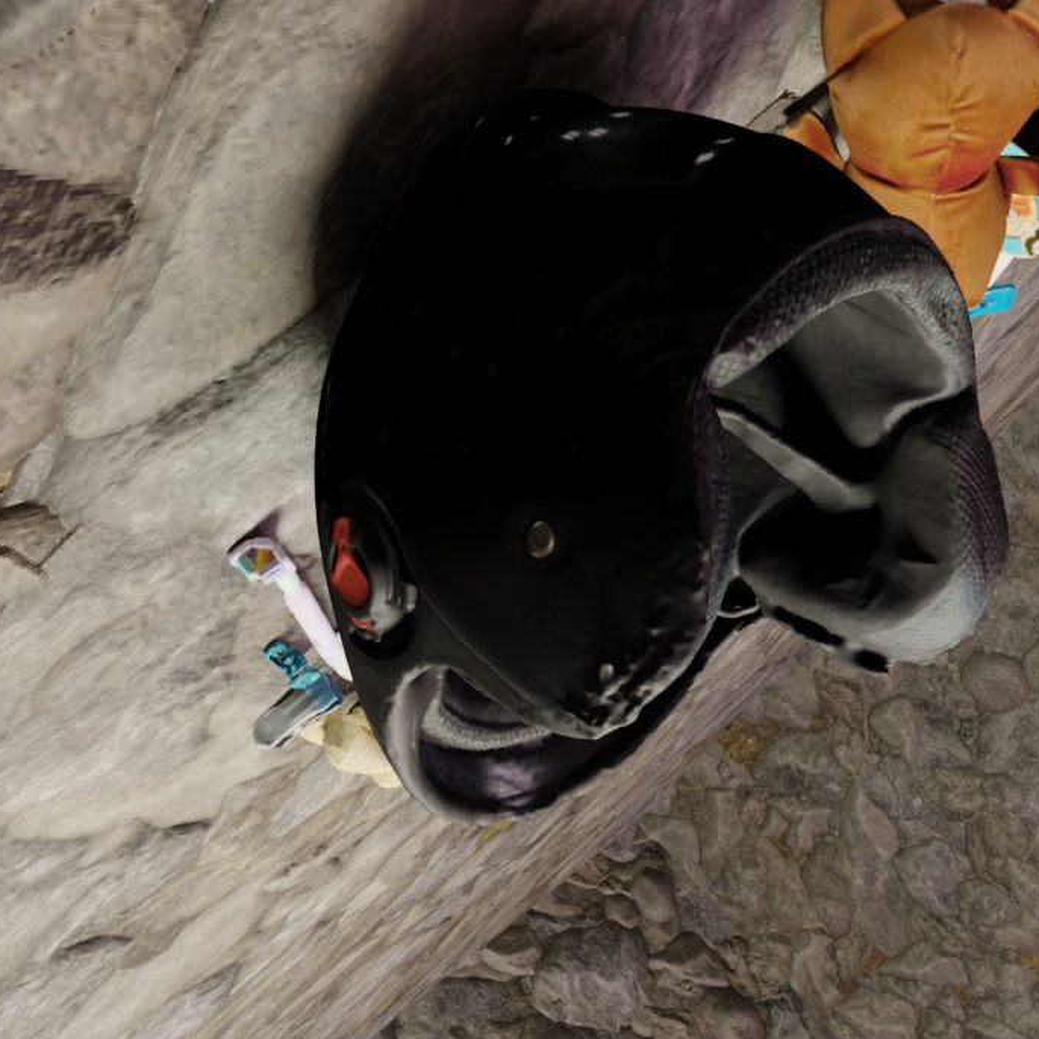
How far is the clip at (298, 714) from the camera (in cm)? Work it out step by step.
Opposite edges: (254, 741), (340, 679)
True size parallel to the image plane ≈ 6.1 cm
Apparent size = √((340 − 254)² + (741 − 679)²) = 106 px
Focal length ≈ 1390 px
Depth = focal length × true size / apparent size = 1390 × 6.1 / 106 = 80.0 cm
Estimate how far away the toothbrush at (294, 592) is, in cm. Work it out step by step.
Opposite edges: (230, 548), (351, 674)
True size parallel to the image plane ≈ 8.6 cm
Apparent size = √((351 − 230)² + (674 − 548)²) = 175 px
Depth = focal length × true size / apparent size = 1390 × 8.6 / 175 = 68.3 cm
